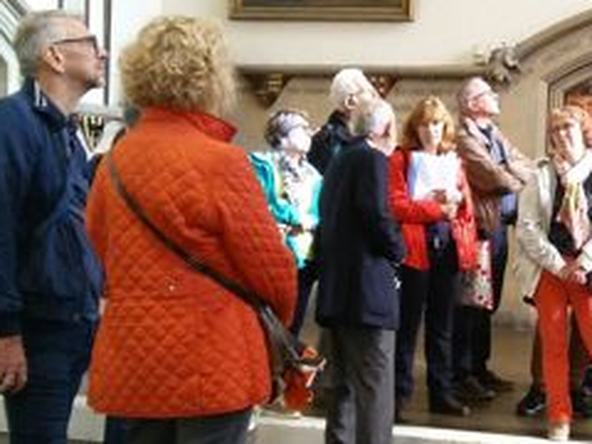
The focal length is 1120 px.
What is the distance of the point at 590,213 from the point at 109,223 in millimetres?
2559

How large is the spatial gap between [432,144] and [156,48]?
2.43 m

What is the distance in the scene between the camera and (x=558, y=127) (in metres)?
4.40

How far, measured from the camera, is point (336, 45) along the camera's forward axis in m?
9.31

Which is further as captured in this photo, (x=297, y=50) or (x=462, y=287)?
(x=297, y=50)

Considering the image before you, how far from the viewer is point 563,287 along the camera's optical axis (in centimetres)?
431

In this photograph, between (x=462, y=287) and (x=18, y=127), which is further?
(x=462, y=287)

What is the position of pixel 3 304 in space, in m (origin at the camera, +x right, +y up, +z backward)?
(-0.62, -0.18, -2.53)

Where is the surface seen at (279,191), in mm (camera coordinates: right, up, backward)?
(-64, 131, -4873)

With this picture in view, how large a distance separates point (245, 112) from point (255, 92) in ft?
0.63

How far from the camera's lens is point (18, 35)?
2747 millimetres

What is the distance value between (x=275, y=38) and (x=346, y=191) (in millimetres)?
6016

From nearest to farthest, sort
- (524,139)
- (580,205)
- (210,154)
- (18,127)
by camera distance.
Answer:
1. (210,154)
2. (18,127)
3. (580,205)
4. (524,139)

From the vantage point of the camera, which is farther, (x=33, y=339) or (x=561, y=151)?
(x=561, y=151)

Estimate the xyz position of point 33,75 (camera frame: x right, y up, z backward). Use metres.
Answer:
(-0.60, 0.34, -2.73)

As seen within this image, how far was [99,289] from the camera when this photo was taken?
2864mm

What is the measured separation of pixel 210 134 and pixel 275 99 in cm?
733

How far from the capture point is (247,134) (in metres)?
9.69

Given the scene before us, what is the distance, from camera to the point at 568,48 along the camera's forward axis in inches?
336

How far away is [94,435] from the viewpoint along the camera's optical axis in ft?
16.1

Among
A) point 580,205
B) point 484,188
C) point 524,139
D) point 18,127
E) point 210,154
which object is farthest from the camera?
point 524,139

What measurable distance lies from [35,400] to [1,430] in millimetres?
2625

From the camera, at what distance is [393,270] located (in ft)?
12.4
